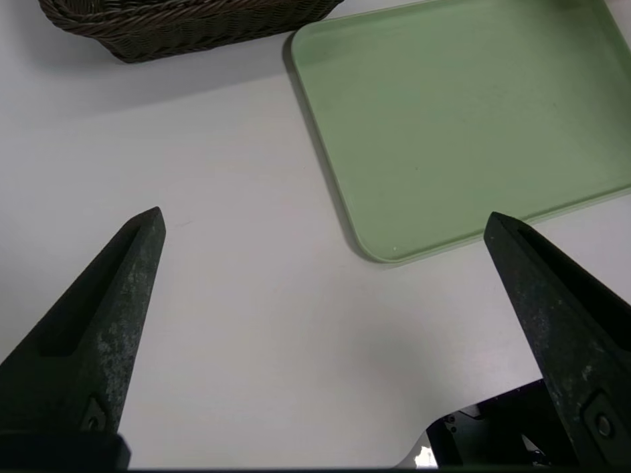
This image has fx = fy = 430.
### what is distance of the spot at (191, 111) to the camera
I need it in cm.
Depth: 43.0cm.

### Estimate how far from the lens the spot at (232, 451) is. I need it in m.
About 0.354m from the camera.

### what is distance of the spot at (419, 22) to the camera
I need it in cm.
I'd estimate 49.4cm.

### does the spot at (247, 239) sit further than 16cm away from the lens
yes

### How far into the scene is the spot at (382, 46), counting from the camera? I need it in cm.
47.9cm from the camera.

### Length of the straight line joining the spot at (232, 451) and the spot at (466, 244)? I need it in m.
The distance is about 0.288m.

